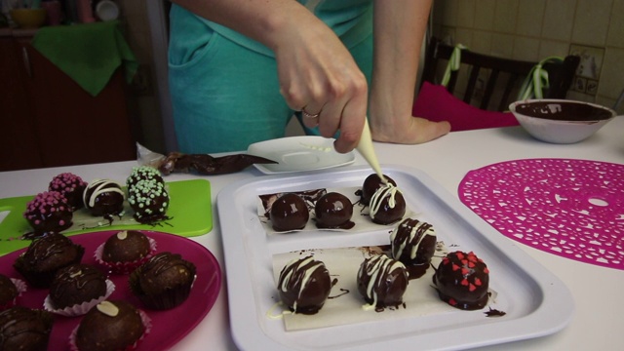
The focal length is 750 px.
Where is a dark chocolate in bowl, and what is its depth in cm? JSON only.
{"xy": [564, 111], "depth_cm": 108.9}
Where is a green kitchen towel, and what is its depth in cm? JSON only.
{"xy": [87, 52], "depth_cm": 188.6}
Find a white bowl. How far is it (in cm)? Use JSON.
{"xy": [561, 119], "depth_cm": 108.6}
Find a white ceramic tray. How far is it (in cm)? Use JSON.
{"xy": [298, 154], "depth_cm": 100.5}
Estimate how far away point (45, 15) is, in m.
1.901
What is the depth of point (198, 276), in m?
0.731
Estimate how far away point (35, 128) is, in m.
1.936
